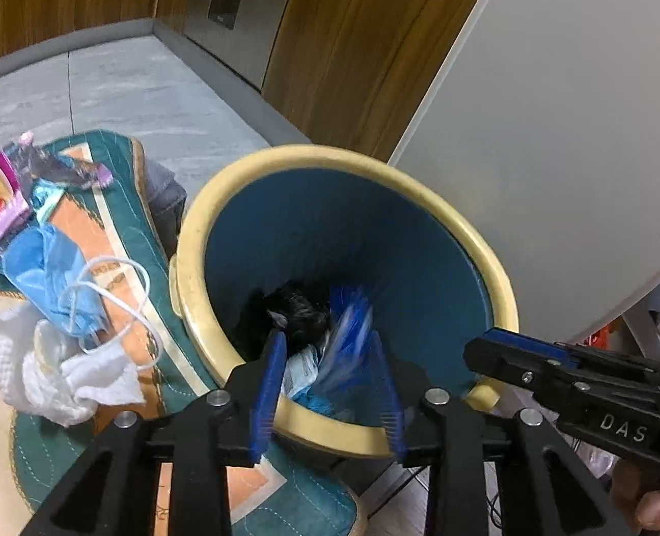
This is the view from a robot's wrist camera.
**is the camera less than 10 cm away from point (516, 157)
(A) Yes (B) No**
B

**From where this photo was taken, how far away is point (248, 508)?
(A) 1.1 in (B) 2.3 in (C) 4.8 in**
C

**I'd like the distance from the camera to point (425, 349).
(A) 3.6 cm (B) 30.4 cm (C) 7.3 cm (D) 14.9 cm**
B

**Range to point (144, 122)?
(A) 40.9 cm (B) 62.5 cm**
B

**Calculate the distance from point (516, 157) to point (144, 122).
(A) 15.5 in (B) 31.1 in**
B

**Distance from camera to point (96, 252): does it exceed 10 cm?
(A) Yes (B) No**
A

